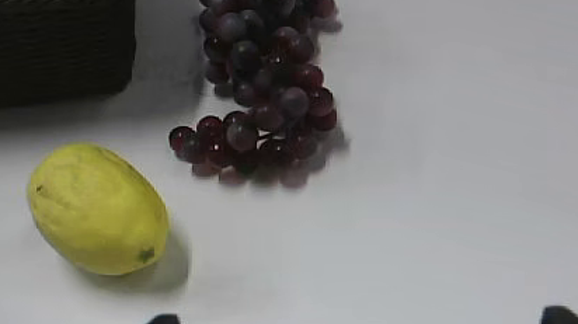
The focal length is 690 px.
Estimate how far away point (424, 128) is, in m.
0.479
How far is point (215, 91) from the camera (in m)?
0.494
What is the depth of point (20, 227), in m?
0.429
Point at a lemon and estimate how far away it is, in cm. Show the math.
Location: (96, 209)
Edges: (44, 158), (154, 267)
Apparent span = √((154 - 44)² + (267 - 158)²) = 155 px
Physical span ≈ 8.2 cm
Depth = focal length · physical span / apparent span = 690 · 8.2 / 155 = 36.5 cm
